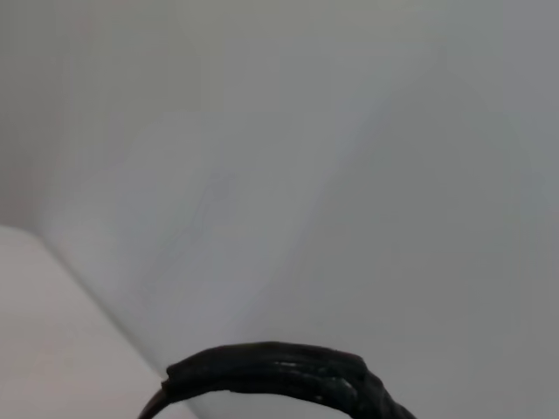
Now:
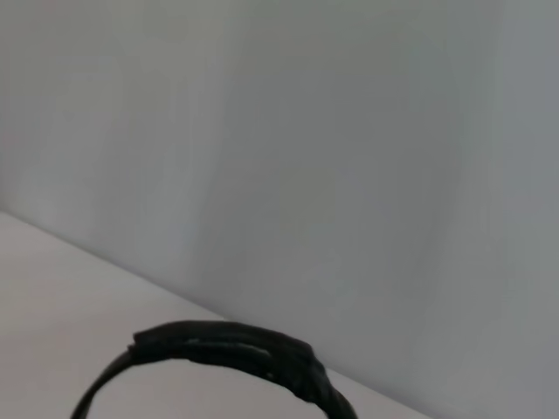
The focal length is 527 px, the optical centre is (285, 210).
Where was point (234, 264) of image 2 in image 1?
[264, 400]
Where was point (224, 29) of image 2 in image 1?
[331, 151]
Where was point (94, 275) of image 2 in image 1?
[111, 355]
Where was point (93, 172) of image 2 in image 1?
[144, 237]
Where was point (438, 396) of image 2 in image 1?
out of view
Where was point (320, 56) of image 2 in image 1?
[431, 221]
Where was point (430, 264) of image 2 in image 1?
out of view
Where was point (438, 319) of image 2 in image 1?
out of view
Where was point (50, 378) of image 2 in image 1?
out of view
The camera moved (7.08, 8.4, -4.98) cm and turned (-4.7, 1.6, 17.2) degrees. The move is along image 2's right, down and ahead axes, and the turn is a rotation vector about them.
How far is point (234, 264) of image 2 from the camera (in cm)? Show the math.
Same point in image 1: (264, 400)
Lens distortion: small
Corrected for the turn = (264, 400) rotated by (4.7, -1.6, -17.2) degrees = (300, 353)
Parallax in y = 353 − 264 = 89 px
Pixels from centre = 353 − 210 = 143 px
Depth = (focal length × move down − pixels from centre × move ahead) / parallax = (527 × 8.4 − 143 × (-4.98)) / 89 = (4426.8 − (-712.14)) / 89 = 5138.94 / 89 = 57.7 cm
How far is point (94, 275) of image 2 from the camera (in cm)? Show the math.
Same point in image 1: (111, 355)
Lens distortion: small
Corrected for the turn = (111, 355) rotated by (4.7, -1.6, -17.2) degrees = (143, 357)
Parallax in y = 357 − 275 = 82 px
Pixels from centre = 357 − 210 = 147 px
Depth = (focal length × move down − pixels from centre × move ahead) / parallax = (527 × 8.4 − 147 × (-4.98)) / 82 = (4426.8 − (-732.06)) / 82 = 5158.86 / 82 = 62.9 cm
